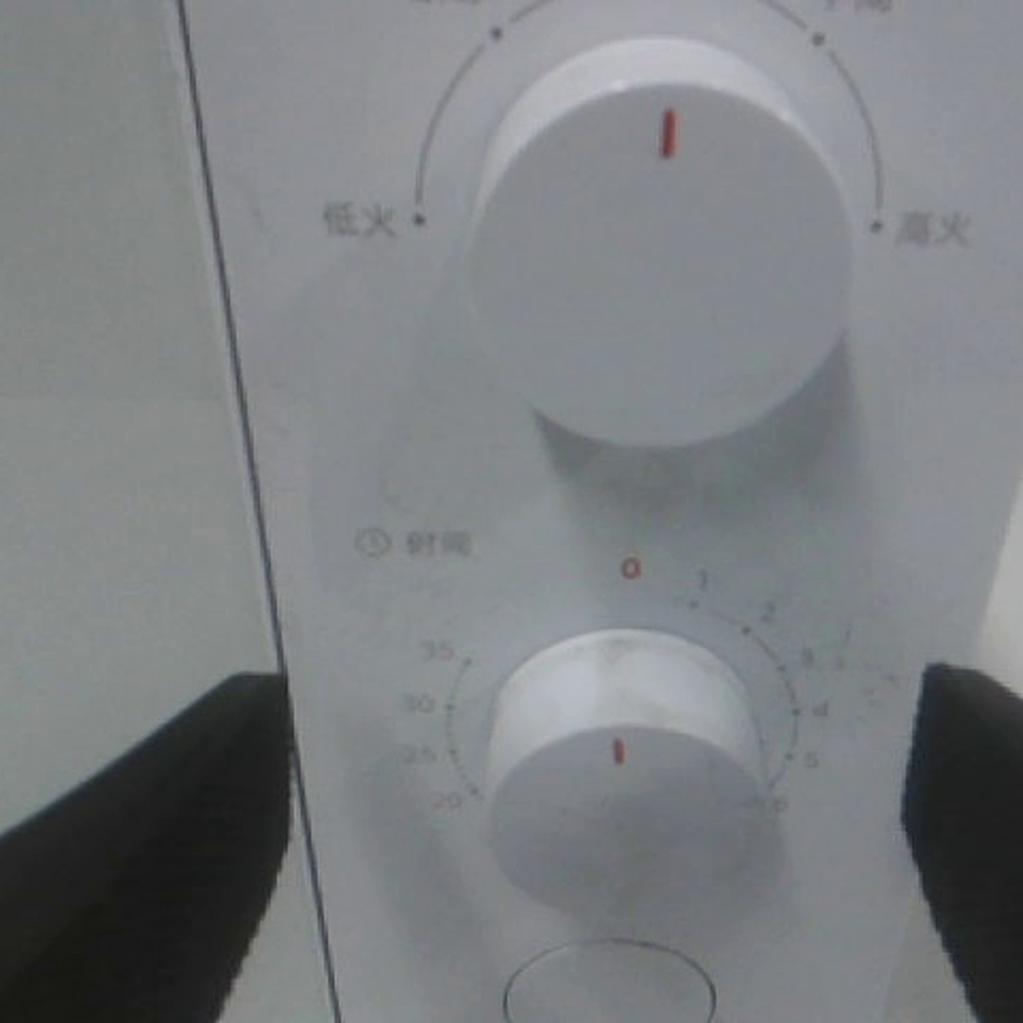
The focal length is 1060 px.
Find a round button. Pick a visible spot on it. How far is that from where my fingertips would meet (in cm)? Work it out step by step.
Where the fingertips would meet: at (603, 746), depth ≈ 12.0 cm
Round button: at (606, 992), depth ≈ 17.8 cm
Ahead = object depth - fingertip depth = 17.8 - 12.0 = 5.8 cm
Right of the fingertips ≈ 0.1 cm
Down from the fingertips ≈ 5.5 cm
Straight-line distance = sqrt(ahead^2 + right^2 + down^2) = sqrt(5.8^2 + 0.1^2 + 5.5^2) = 8.0 cm
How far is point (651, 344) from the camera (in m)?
0.103
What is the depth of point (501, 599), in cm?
13.8
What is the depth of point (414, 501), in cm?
13.1
